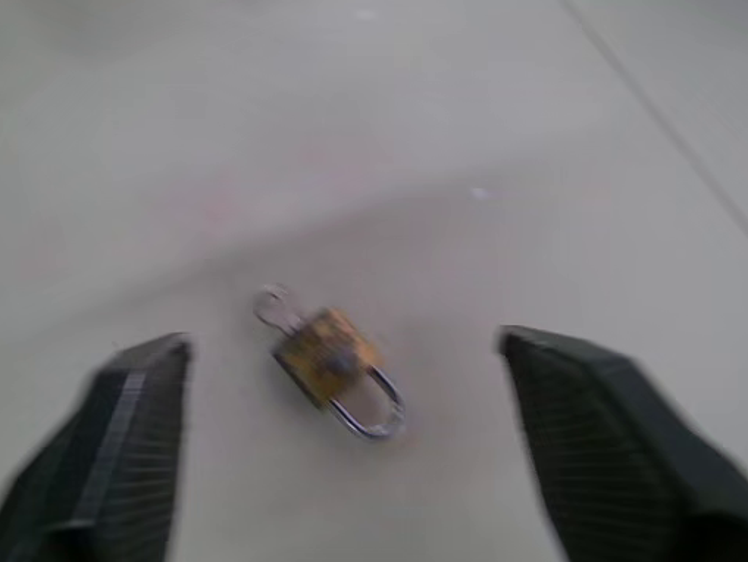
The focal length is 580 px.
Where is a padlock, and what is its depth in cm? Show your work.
Location: (324, 352)
Endpoints: (300, 387), (360, 332)
Size in the image = √((360 − 300)² + (387 − 332)²) = 81 px
Physical size ≈ 2.3 cm
Distance from the camera = focal length × physical size / size in the image = 580 × 2.3 / 81 = 16.5 cm
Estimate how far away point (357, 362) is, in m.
0.157
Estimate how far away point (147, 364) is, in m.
0.079
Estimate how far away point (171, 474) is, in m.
0.084
